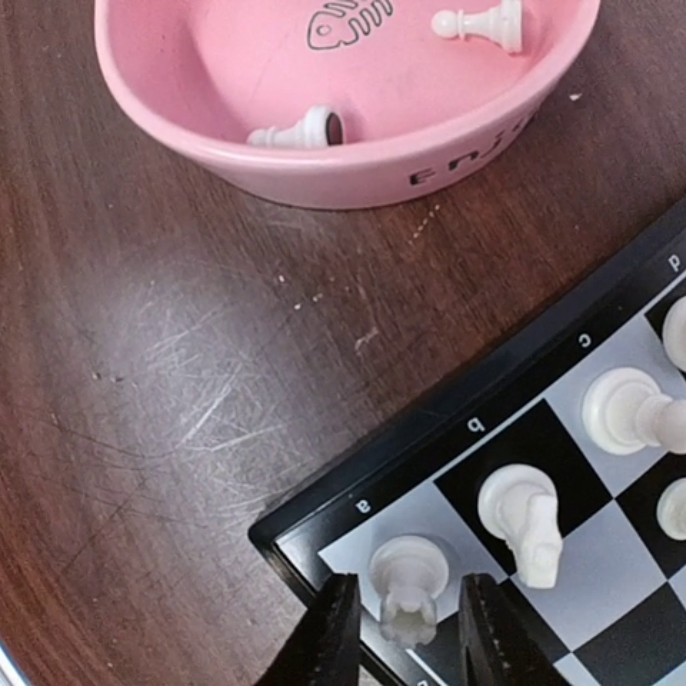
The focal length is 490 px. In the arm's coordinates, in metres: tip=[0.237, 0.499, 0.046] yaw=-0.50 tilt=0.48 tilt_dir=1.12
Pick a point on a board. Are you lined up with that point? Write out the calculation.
Board: pixel (646, 608)
Spot straight below the gripper: (409, 598)
Gap right in the picture: about 0.063 m
Gap up in the picture: about -0.017 m
Picture right, in the arm's axes = (cos(yaw), sin(yaw)) = (cos(-0.50), sin(-0.50)) = (0.878, -0.479)
Picture up, in the arm's axes = (-sin(yaw), cos(yaw)) = (0.479, 0.878)
Move = gap right * picture right + gap up * picture up = 0.063 * (0.878, -0.479) + (-0.017) * (0.479, 0.878) = (0.047, -0.045) m
New position = tip + move = (0.237, 0.499) + (0.047, -0.045) = (0.284, 0.454) m
Distance to move = sqrt(0.047^2 + (-0.045)^2) = 0.065 m
Lined up (within 0.02 m)? 0.065 >= 0.02, so no
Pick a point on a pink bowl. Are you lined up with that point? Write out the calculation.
Pink bowl: pixel (202, 72)
Spot straight below the gripper: (409, 598)
Gap right in the picture: about -0.056 m
Gap up in the picture: about 0.132 m
Picture right, in the arm's axes = (cos(yaw), sin(yaw)) = (cos(-0.50), sin(-0.50)) = (0.878, -0.479)
Picture up, in the arm's axes = (-sin(yaw), cos(yaw)) = (0.479, 0.878)
Move = gap right * picture right + gap up * picture up = -0.056 * (0.878, -0.479) + 0.132 * (0.479, 0.878) = (0.014, 0.143) m
New position = tip + move = (0.237, 0.499) + (0.014, 0.143) = (0.251, 0.642) m
Distance to move = sqrt(0.014^2 + 0.143^2) = 0.144 m
Lined up (within 0.02 m)? 0.144 >= 0.02, so no
